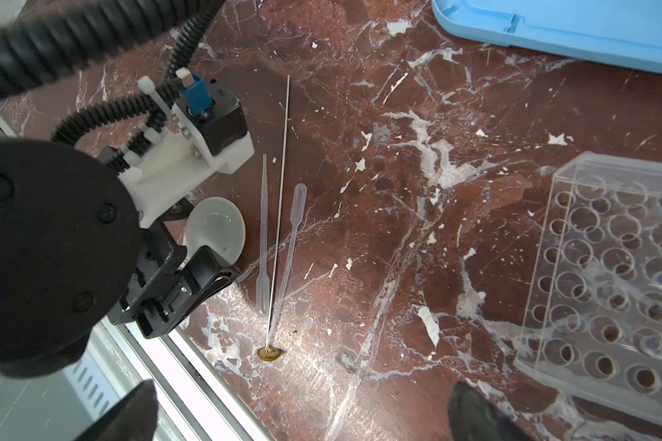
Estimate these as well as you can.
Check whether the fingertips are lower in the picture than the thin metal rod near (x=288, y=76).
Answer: yes
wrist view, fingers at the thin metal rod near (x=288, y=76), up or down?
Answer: up
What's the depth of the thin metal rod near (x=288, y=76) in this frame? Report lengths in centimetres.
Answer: around 29 cm
